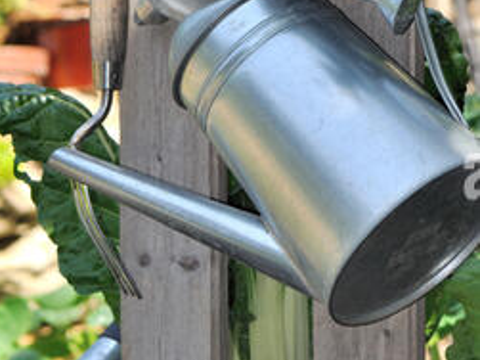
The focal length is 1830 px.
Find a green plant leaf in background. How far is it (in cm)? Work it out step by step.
Position in the image: (54, 190)
Edges: (14, 85), (117, 316)
Apparent span = sqrt((117 - 14)^2 + (316 - 85)^2) = 253 px
Actual span: about 21.7 cm
Depth = focal length * actual span / apparent span = 1830 * 21.7 / 253 = 157.0 cm
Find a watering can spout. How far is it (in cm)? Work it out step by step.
Position in the image: (184, 213)
Edges: (54, 152), (310, 293)
Apparent span = sqrt((310 - 54)^2 + (293 - 152)^2) = 292 px
Actual span: about 19.5 cm
Depth = focal length * actual span / apparent span = 1830 * 19.5 / 292 = 122.2 cm
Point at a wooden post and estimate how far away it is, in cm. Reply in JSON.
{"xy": [150, 106], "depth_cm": 136.4}
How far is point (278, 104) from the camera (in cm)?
113.4
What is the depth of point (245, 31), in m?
1.16
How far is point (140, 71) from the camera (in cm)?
136.2
